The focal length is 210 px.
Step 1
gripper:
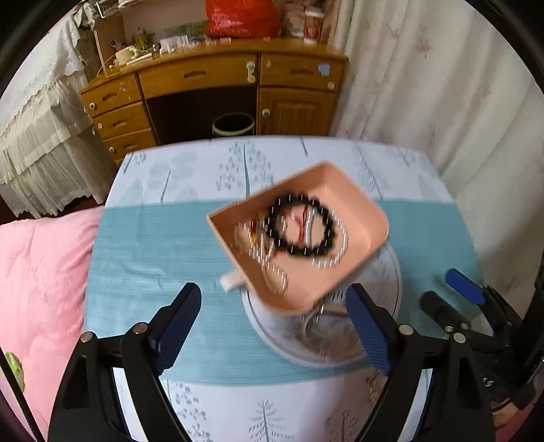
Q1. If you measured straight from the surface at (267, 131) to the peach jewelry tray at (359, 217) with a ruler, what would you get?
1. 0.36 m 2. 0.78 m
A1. 2.

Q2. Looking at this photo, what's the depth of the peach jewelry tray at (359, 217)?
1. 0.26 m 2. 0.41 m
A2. 1.

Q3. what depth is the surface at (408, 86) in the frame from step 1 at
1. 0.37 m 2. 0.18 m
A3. 1.

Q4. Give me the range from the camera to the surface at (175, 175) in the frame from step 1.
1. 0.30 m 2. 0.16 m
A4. 1.

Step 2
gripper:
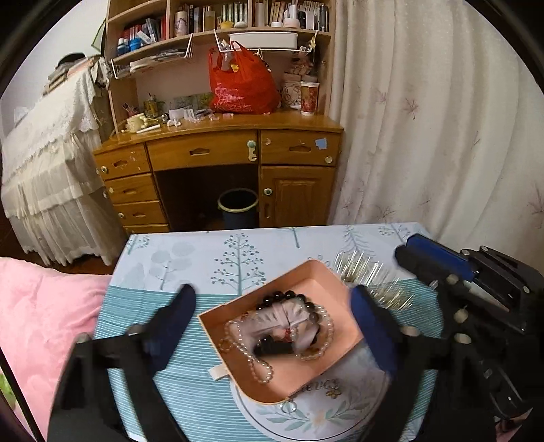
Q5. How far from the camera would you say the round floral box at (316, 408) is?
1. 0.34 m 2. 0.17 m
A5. 2.

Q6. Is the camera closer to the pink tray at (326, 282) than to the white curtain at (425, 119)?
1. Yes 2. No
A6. 1.

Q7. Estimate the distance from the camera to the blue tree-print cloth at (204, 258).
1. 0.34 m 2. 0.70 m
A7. 1.

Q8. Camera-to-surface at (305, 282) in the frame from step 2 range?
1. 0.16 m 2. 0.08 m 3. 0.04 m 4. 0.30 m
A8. 4.

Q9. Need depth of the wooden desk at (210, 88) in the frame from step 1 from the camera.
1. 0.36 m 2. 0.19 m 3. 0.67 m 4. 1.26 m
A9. 3.

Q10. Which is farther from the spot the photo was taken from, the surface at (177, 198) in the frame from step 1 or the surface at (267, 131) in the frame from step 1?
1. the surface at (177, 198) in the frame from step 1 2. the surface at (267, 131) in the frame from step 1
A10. 2.

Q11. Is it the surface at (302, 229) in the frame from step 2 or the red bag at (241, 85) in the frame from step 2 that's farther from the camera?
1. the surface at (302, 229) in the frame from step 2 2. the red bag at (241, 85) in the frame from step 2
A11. 2.

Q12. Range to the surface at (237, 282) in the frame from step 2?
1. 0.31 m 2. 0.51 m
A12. 1.

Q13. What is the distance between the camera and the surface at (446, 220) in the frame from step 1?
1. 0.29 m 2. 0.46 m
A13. 1.

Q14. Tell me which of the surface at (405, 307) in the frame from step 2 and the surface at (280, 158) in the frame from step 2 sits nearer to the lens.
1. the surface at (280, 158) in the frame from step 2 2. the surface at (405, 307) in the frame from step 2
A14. 2.

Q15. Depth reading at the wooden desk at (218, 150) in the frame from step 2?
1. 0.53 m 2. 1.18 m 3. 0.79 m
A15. 3.

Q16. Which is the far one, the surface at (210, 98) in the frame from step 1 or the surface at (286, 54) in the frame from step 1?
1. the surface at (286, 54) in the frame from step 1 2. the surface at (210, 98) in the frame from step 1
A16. 2.

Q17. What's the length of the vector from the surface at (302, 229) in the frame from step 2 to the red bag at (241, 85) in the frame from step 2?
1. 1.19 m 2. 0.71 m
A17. 2.

